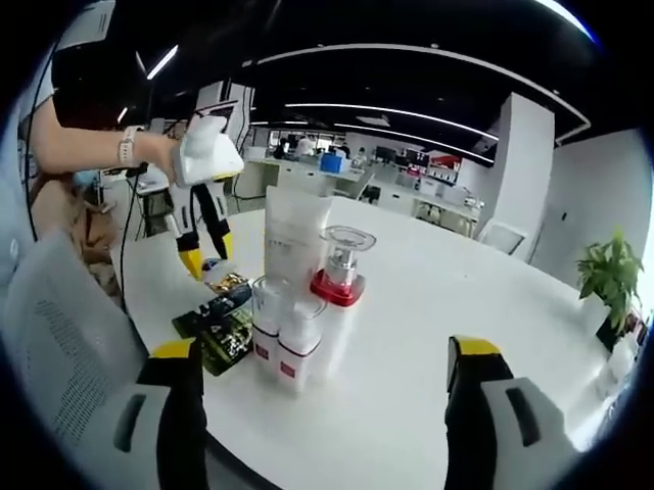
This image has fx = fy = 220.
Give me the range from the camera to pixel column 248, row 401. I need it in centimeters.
15.9cm

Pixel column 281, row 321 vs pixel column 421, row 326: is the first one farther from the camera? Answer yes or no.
no

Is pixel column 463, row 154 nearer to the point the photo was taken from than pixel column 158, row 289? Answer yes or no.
no

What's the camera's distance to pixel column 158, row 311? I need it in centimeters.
22.8cm

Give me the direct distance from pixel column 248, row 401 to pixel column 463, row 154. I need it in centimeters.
566.5cm

